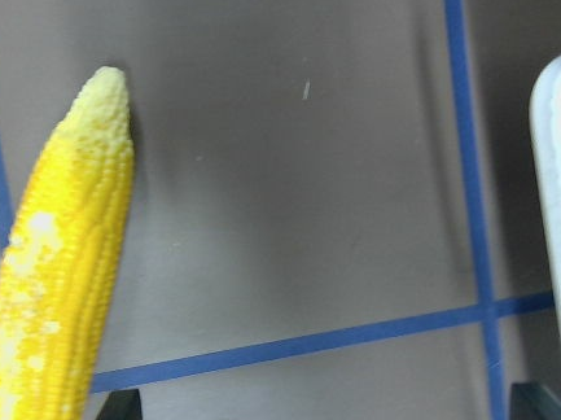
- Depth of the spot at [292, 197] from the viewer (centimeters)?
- Estimated at 31.3 centimeters.
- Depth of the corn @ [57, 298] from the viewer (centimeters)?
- Estimated at 25.7 centimeters.
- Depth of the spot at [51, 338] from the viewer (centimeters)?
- Estimated at 25.8 centimeters.
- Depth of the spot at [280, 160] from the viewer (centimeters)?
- Estimated at 30.9 centimeters.
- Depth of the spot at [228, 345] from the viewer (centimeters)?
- Estimated at 31.8 centimeters.
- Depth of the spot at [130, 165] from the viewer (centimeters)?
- Estimated at 27.1 centimeters.
